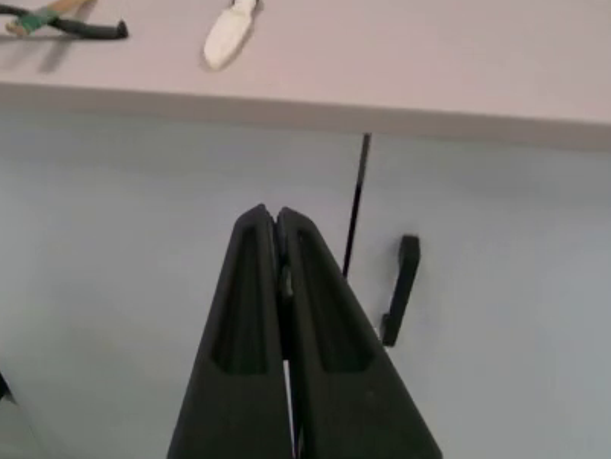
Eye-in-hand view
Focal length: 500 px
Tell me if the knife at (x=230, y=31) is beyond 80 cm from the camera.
nope
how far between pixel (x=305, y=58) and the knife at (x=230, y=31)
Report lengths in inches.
approx. 2.7 in
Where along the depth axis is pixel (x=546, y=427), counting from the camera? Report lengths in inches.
approx. 20.6 in
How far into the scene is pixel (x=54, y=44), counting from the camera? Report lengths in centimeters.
approx. 36.9 cm
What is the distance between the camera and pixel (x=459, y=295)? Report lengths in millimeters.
approx. 421 mm
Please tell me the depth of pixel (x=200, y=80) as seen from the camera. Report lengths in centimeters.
approx. 32.2 cm
